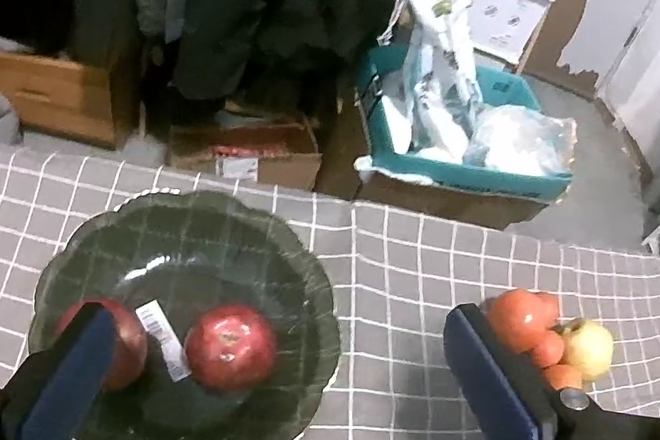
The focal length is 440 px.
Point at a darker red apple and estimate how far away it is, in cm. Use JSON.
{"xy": [231, 345], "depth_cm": 29.4}
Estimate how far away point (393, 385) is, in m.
0.339
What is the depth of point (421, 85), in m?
0.614
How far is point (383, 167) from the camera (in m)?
0.591
